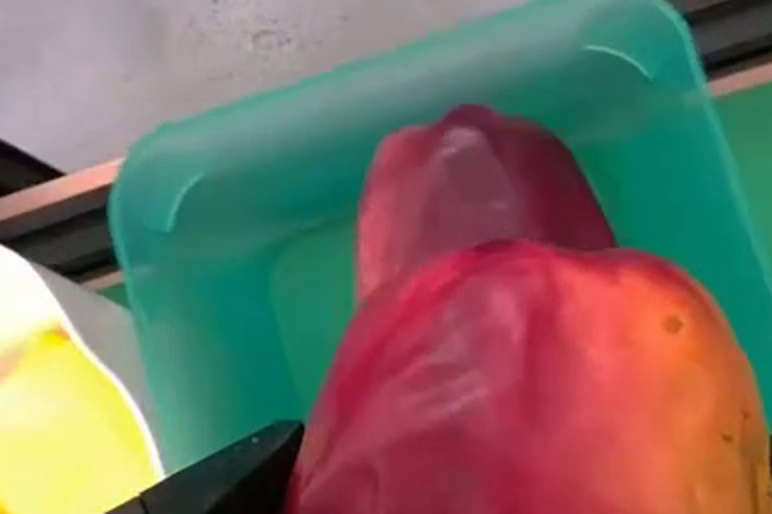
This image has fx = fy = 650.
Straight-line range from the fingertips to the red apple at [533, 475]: 3.9 centimeters.
